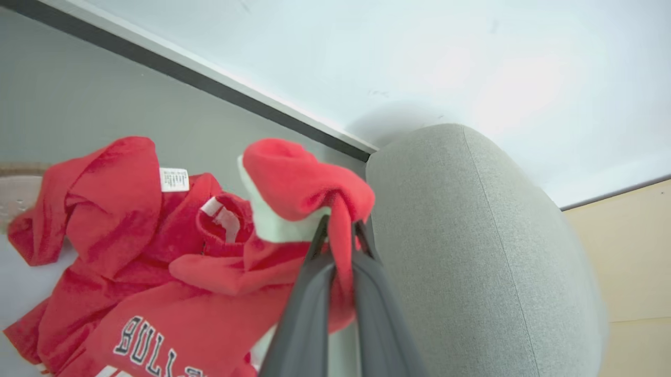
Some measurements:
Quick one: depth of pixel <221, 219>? Pixel <221, 219> sits about 31.3cm away.
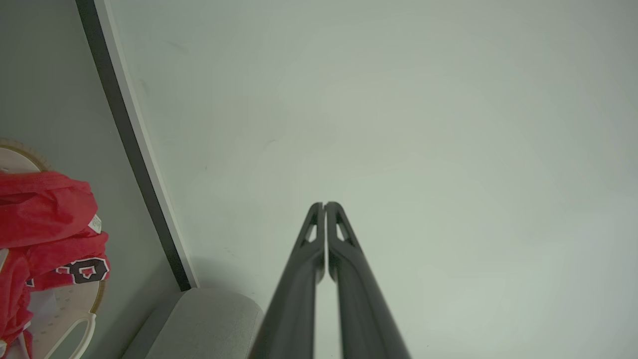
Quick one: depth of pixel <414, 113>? Pixel <414, 113> sits about 56.2cm away.
